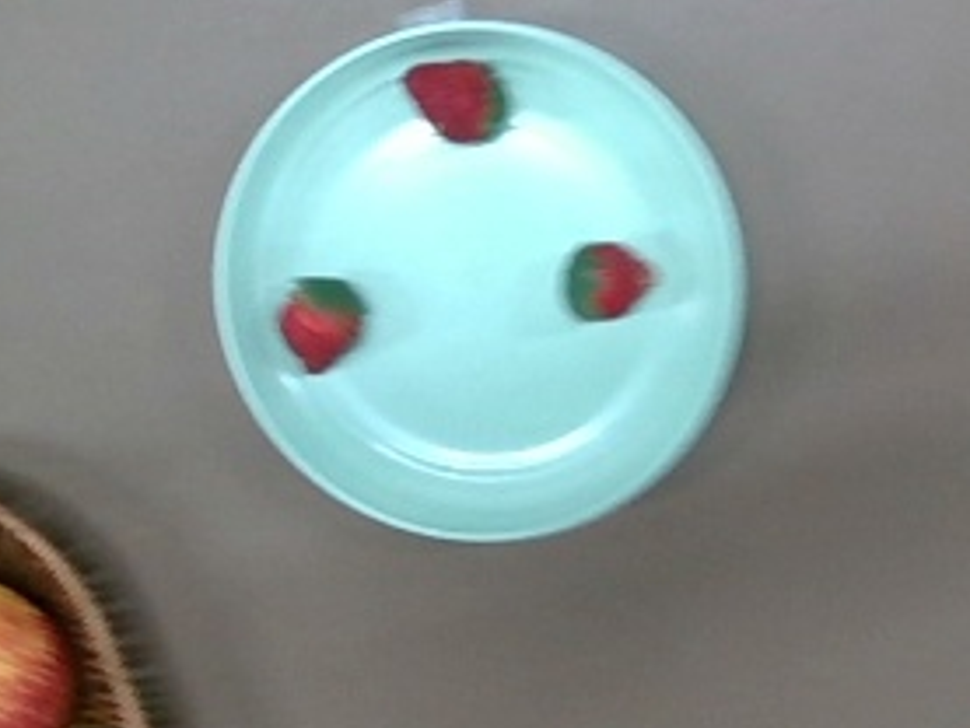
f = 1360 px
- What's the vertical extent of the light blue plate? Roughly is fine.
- 2 cm
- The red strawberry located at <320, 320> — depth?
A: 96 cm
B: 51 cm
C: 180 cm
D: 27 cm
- B: 51 cm
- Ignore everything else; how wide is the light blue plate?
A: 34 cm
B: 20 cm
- B: 20 cm
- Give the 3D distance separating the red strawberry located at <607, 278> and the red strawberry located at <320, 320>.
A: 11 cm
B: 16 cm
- A: 11 cm
